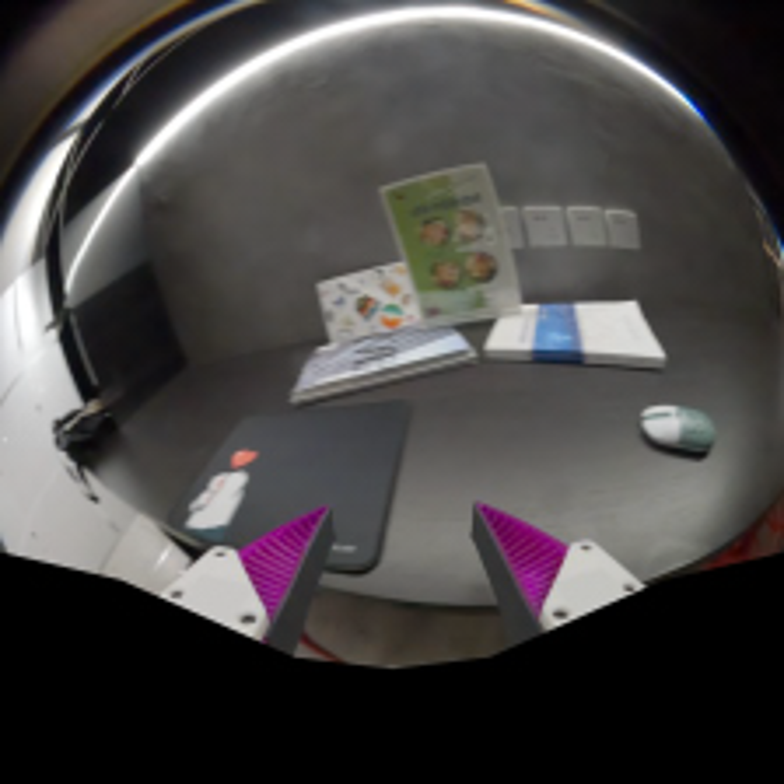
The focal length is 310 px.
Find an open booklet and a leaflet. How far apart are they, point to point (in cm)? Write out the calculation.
Open booklet: at (379, 358), depth ≈ 53.5 cm
Leaflet: at (446, 239), depth ≈ 52.4 cm
Difference in the image plane ≈ 26.1 cm
Depth difference = 53.5 - 52.4 = 1.1 cm
Straight-line distance = √(difference in the image plane² + depth difference²) = √(26.1² + 1.1²) = 26.1 cm
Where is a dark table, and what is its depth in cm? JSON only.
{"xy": [526, 439], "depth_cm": 29.6}
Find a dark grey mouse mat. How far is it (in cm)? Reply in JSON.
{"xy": [323, 467], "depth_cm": 33.1}
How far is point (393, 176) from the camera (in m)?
0.54
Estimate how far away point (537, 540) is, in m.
0.10
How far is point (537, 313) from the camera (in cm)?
52.9
